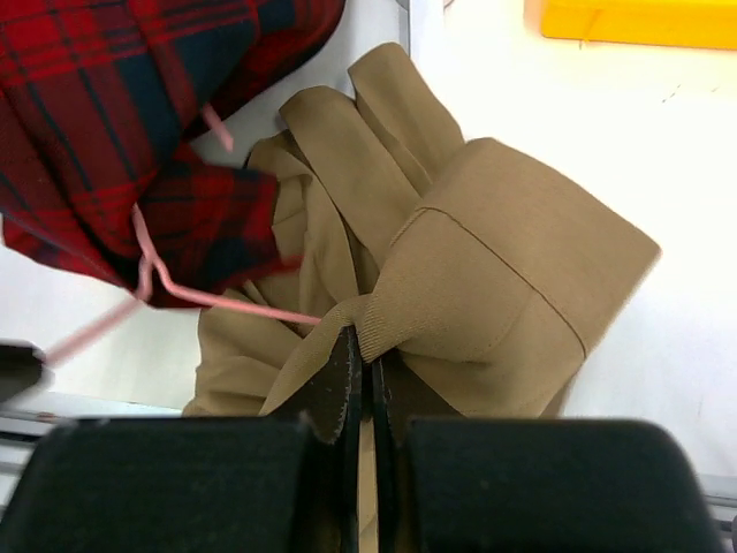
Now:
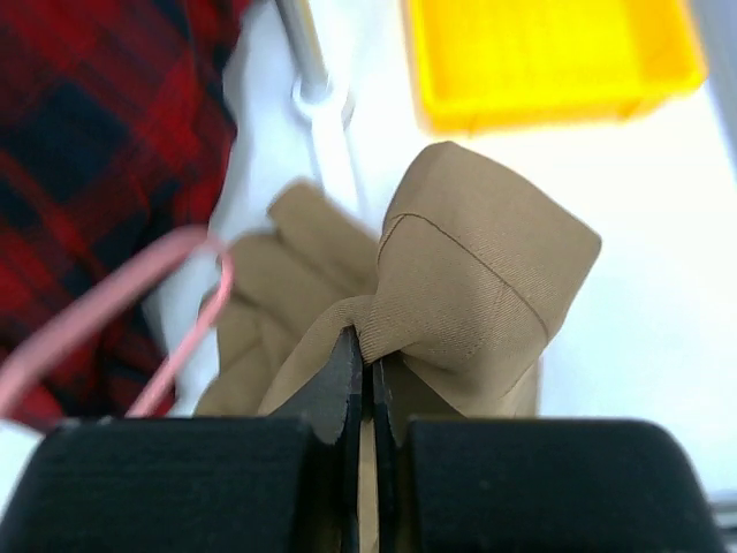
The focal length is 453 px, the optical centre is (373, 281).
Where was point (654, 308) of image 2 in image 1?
out of view
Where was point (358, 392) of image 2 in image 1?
on the gripper
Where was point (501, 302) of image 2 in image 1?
moved
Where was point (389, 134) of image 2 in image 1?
[493, 26]
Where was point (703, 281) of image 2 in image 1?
out of view
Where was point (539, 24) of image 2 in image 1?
out of view
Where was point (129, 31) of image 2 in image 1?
out of view
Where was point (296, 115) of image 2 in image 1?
out of view
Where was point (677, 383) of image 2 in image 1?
out of view
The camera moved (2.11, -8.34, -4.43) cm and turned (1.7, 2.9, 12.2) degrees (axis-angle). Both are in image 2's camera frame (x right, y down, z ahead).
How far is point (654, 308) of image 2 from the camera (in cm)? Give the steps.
Same point in image 1: out of view, so can't triangulate
Depth by eye ~ 40.5 cm
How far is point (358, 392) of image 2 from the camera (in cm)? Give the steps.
Same point in image 1: it moves with the camera, so can't triangulate
Depth by eye ~ 9.3 cm
